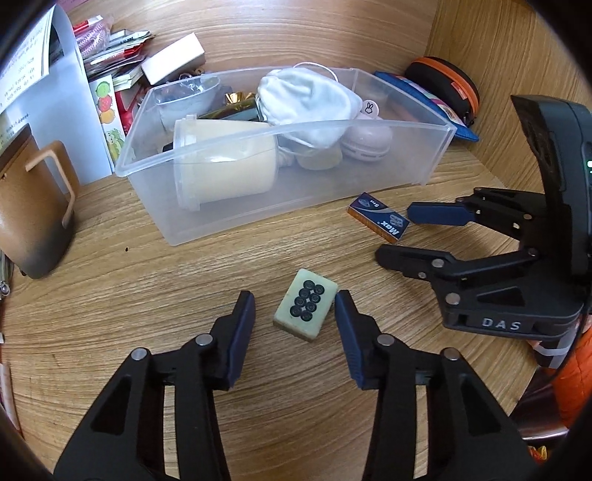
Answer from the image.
Q1. In terms of distance to the camera, which is greater: the worktop at (185, 281) or the surface at (352, 362)?
A1. the worktop at (185, 281)

Q2. I'd like the distance from the camera to the surface at (297, 285). (in centimetres) Round it.
A2. roughly 12 cm

Q3. quick q: the surface at (162, 211) under 20 cm from the cam?
A3. yes

Q4. Estimate depth: the surface at (366, 394). (in centimetres) Round it.
A4. roughly 10 cm

Q5. Next, the distance between the surface at (285, 121) and the worktop at (185, 281). (in centimetres) Round it.
A5. roughly 15 cm

Q6. How long would a straight line from the surface at (366, 394) to the surface at (386, 107) be? (in centimetres) Round it.
A6. roughly 28 cm

